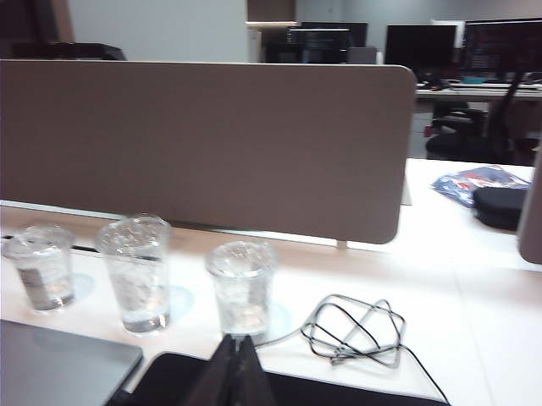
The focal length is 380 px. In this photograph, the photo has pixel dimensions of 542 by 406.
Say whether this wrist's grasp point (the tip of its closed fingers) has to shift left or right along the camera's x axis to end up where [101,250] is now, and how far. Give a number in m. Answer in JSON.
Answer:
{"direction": "left", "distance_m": 0.208}

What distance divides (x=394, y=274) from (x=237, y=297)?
1.085 feet

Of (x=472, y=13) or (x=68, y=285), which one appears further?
(x=472, y=13)

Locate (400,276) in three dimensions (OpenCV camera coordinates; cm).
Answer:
(22.0, 13.1, 68.0)

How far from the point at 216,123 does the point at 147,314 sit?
36.2 centimetres

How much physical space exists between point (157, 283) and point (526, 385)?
475 mm

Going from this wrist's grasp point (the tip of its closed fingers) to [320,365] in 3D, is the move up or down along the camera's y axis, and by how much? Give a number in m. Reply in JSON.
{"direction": "down", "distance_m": 0.171}

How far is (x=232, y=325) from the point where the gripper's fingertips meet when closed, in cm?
42.4

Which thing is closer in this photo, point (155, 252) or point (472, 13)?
point (155, 252)

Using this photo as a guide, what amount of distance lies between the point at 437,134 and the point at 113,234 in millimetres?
2927

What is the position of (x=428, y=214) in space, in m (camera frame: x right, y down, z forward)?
(0.366, 0.030, 0.930)

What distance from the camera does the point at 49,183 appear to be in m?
0.885

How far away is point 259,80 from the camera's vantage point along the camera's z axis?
26.15 inches

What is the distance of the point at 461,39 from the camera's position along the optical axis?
140.25 inches

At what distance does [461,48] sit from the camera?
344.1 centimetres

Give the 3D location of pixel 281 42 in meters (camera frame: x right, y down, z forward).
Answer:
(0.050, -1.399, 3.393)

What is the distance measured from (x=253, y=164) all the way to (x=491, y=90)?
3134mm

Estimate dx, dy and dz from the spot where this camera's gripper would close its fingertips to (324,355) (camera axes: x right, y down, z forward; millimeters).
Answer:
(73, 164, 408)

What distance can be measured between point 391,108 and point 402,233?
31.3 centimetres

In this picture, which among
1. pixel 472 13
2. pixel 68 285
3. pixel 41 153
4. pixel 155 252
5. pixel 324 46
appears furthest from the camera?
pixel 472 13

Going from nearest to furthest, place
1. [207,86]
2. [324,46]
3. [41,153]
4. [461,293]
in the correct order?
[461,293] < [207,86] < [41,153] < [324,46]

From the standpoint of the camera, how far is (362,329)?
0.552 metres

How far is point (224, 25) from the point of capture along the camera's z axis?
2.384 m

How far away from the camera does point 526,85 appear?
3142 millimetres

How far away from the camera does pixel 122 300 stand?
0.513m

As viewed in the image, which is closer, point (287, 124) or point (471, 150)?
point (287, 124)

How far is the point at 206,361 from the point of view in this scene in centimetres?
48.7
